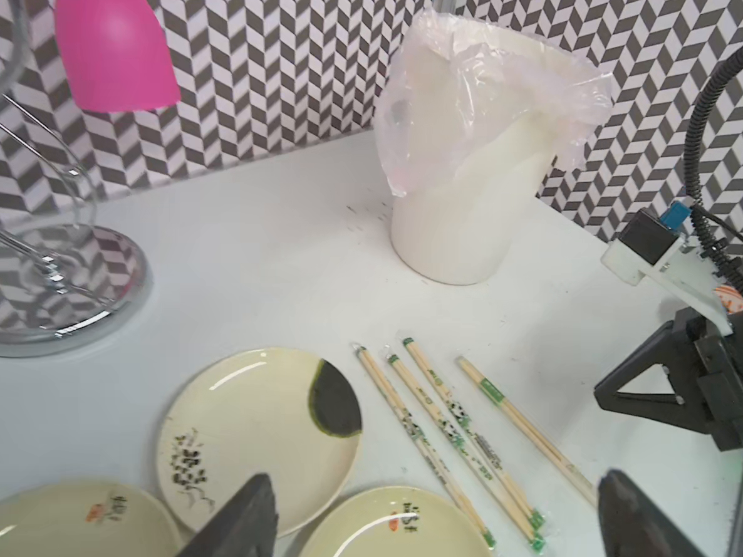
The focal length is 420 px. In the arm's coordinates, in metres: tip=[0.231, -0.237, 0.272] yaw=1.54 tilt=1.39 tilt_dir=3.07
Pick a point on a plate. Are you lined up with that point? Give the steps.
Plate: pixel (265, 412)
Spot straight below the gripper: below the image
Offset right in the image ~ -0.080 m
Offset up in the image ~ 0.159 m
Image right, in the arm's axes = (cos(yaw), sin(yaw)) = (cos(1.54), sin(1.54)) = (0.031, 1.000)
Image up, in the arm's axes = (-sin(yaw), cos(yaw)) = (-1.000, 0.031)
Move = offset right * image right + offset up * image up = -0.080 * (0.031, 1.000) + 0.159 * (-1.000, 0.031) = (-0.161, -0.075) m
New position = tip + move = (0.231, -0.237) + (-0.161, -0.075) = (0.070, -0.312) m
Distance to move = sqrt((-0.161)**2 + (-0.075)**2) = 0.178 m
Lined up (within 0.02 m)? 0.178 >= 0.02, so no
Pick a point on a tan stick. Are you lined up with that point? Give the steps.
Tan stick: pixel (482, 443)
Spot straight below the gripper: below the image
Offset right in the image ~ 0.114 m
Offset up in the image ~ 0.156 m
Image right, in the arm's axes = (cos(yaw), sin(yaw)) = (cos(1.54), sin(1.54)) = (0.031, 1.000)
Image up, in the arm's axes = (-sin(yaw), cos(yaw)) = (-1.000, 0.031)
Move = offset right * image right + offset up * image up = 0.114 * (0.031, 1.000) + 0.156 * (-1.000, 0.031) = (-0.152, 0.119) m
New position = tip + move = (0.231, -0.237) + (-0.152, 0.119) = (0.079, -0.118) m
Distance to move = sqrt((-0.152)**2 + 0.119**2) = 0.193 m
Lined up (within 0.02 m)? 0.193 >= 0.02, so no
